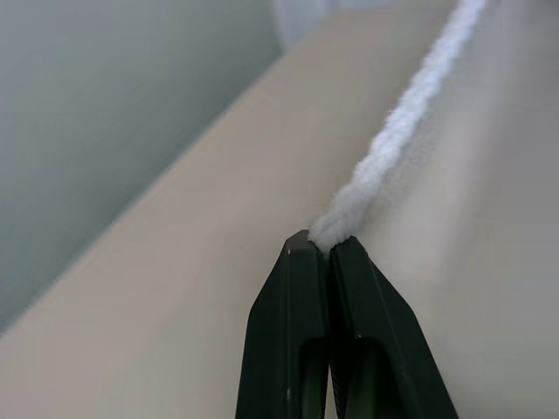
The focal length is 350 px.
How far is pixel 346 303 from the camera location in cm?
6.5

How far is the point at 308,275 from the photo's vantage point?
2.72 inches

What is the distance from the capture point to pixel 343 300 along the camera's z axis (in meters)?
0.066

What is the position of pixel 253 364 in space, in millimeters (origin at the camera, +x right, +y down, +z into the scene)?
(-4, 26, 59)

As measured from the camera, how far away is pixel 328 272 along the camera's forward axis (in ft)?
0.250

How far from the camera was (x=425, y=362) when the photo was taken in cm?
5.8

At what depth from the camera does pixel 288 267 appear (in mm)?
71

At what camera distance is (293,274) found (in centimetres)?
6.9

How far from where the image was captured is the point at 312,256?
0.074 metres

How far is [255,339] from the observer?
0.061 m
